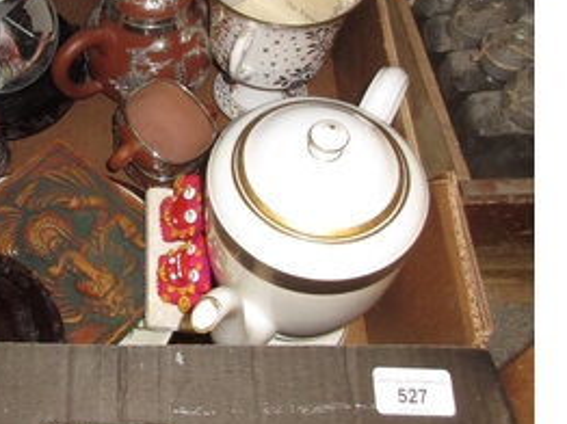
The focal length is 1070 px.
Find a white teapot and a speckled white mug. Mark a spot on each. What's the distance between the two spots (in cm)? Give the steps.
White teapot: at (308, 215), depth ≈ 53.7 cm
Speckled white mug: at (258, 35), depth ≈ 67.2 cm
Gap across the image ≈ 10.3 cm
Depth gap = 67.2 - 53.7 = 13.5 cm
Straight-line distance = √(gap across the image² + depth gap²) = √(10.3² + 13.5²) = 17.0 cm
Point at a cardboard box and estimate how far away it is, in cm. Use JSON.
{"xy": [100, 396], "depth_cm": 52.0}
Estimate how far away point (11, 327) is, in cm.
66.2
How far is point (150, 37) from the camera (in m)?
0.711
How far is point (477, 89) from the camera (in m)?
0.787
